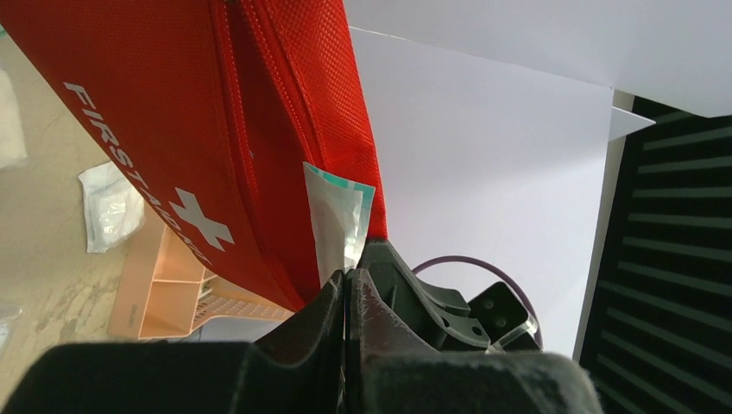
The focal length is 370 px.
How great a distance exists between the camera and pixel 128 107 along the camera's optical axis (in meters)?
0.14

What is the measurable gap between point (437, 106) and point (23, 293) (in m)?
0.83

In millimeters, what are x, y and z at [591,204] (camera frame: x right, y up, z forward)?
(559, 15, 934)

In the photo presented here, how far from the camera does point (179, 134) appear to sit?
5.33 inches

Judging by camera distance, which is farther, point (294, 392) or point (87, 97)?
point (87, 97)

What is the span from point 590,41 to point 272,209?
2.711 ft

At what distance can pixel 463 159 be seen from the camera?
920mm

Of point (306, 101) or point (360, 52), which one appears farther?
point (360, 52)

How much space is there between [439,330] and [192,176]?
0.16 m

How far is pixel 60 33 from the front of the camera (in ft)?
0.42

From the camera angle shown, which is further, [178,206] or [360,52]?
[360,52]

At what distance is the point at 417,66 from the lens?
0.92 meters

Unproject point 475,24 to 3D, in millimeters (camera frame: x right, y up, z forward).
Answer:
(219, 393, 779)

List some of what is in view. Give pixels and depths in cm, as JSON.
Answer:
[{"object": "red pouch", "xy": [189, 113], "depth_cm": 12.5}, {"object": "thin packet", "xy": [339, 224], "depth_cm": 12.9}]

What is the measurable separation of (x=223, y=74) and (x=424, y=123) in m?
0.84

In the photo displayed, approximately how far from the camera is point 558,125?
3.058ft

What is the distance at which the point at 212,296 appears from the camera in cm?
79.8

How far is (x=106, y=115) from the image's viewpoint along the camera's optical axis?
0.15 m
